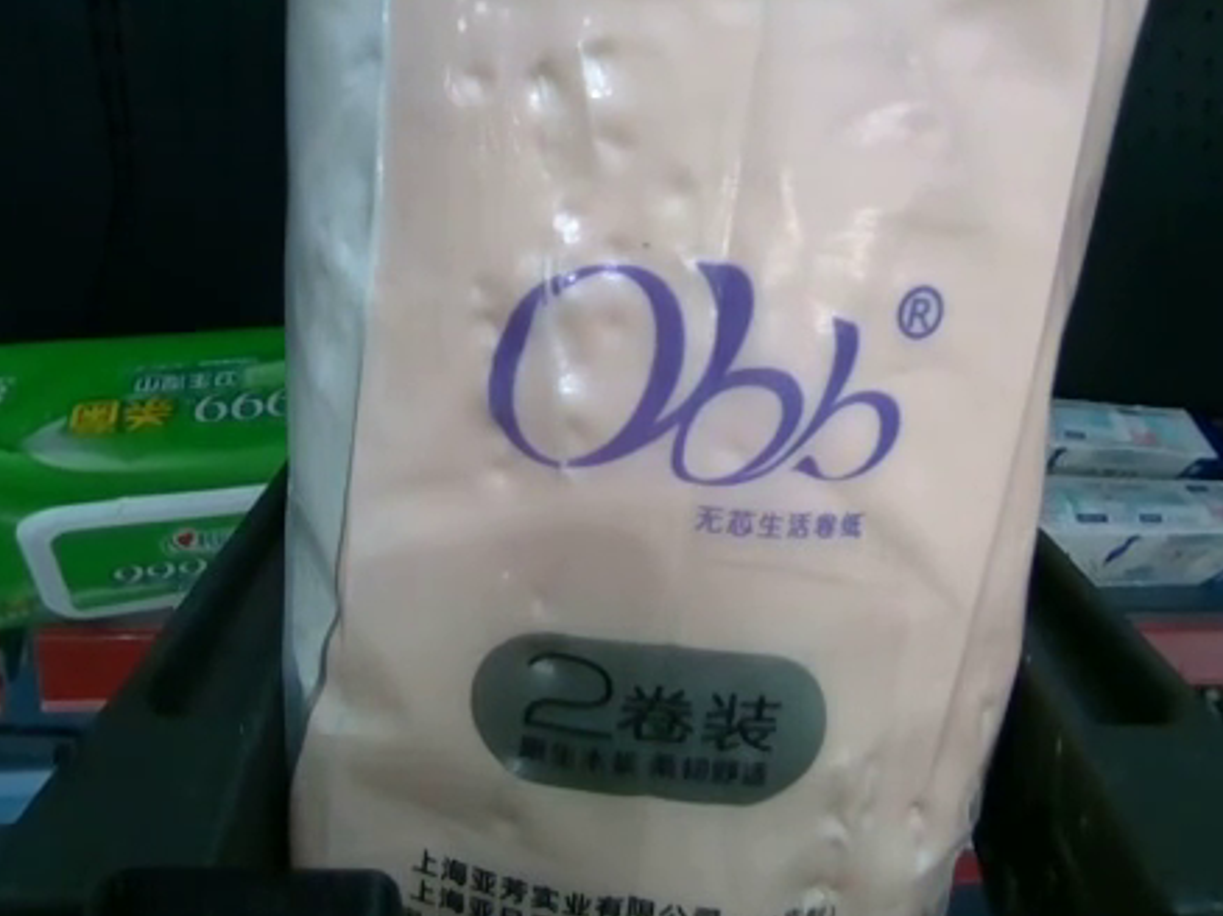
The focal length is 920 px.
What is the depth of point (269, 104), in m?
0.526
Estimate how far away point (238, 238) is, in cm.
57.2
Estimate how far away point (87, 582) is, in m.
0.326
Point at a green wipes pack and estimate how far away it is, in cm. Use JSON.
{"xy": [71, 459], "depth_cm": 29.3}
